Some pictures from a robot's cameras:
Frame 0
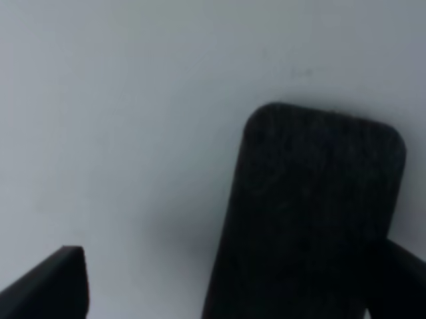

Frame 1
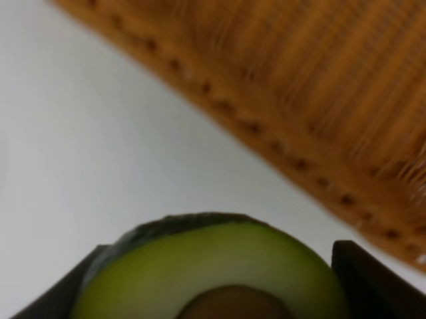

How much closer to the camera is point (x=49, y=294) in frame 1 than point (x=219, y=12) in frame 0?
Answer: 2.6cm
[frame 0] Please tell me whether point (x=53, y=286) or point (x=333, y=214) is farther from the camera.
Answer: point (x=333, y=214)
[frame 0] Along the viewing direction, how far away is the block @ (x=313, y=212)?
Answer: approximately 11.3cm
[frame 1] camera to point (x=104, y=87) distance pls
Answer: approximately 20.6cm
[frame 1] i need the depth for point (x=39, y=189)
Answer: approximately 20.6cm
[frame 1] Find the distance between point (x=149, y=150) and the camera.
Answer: approximately 21.5cm
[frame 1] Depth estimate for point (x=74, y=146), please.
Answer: approximately 20.7cm
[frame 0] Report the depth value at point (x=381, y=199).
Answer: approximately 11.2cm
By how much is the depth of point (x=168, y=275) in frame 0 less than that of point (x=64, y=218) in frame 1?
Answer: 8.0cm
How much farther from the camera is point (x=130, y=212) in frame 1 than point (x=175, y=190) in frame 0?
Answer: 8.8cm
